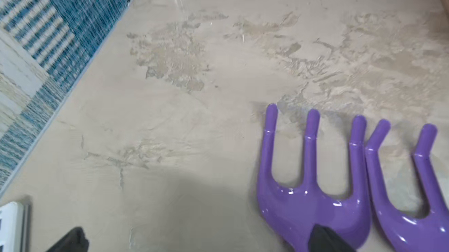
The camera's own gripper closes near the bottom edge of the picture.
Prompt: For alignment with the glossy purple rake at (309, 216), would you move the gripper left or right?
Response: Right.

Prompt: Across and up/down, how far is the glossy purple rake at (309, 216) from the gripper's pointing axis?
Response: 7.0 cm right; 3.9 cm down.

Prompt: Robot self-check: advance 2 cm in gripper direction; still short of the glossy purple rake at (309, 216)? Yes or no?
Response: yes

